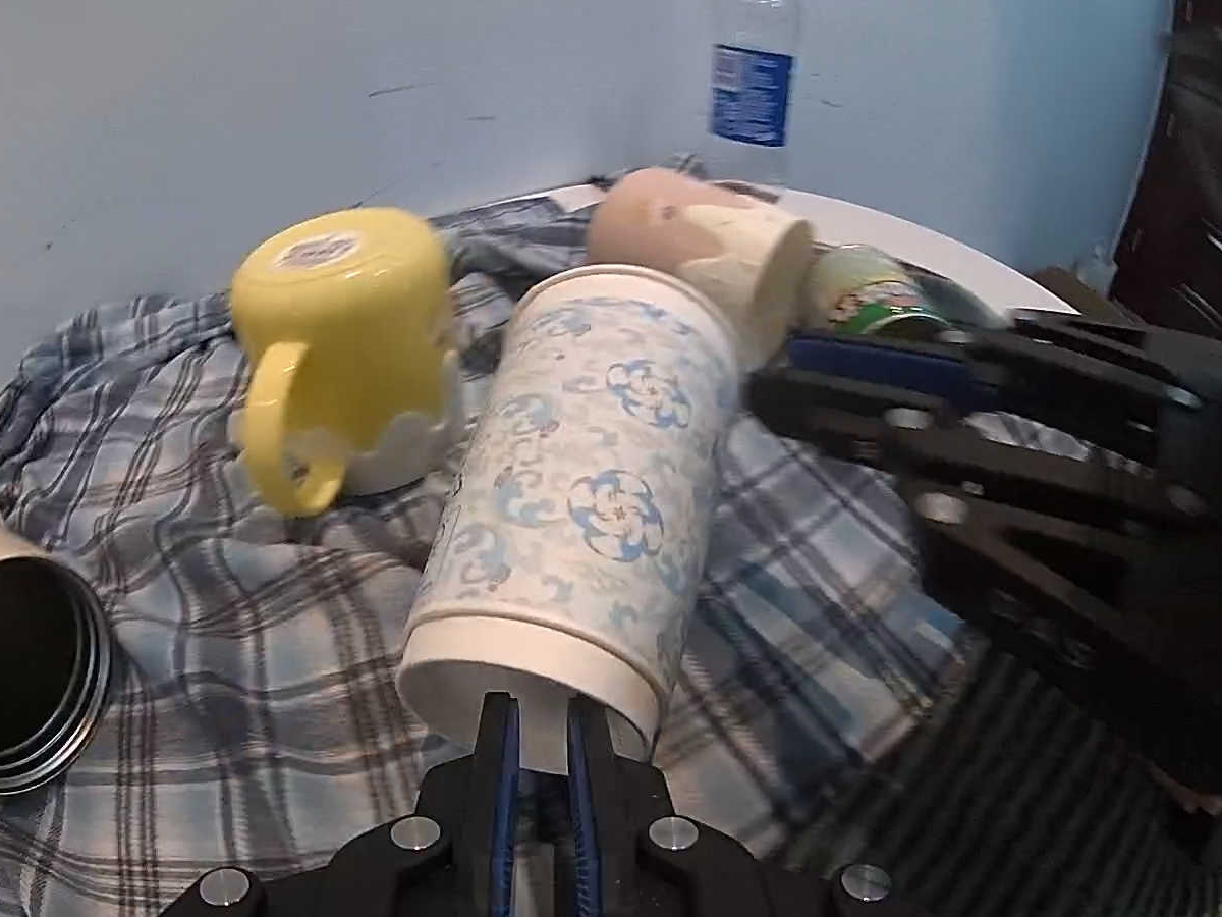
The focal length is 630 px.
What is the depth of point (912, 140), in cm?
64.4
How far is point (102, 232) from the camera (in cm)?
29.5
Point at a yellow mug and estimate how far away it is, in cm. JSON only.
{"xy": [340, 305], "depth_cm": 18.5}
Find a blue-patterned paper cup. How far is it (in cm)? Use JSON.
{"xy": [567, 557], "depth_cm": 12.2}
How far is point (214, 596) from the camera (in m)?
0.209
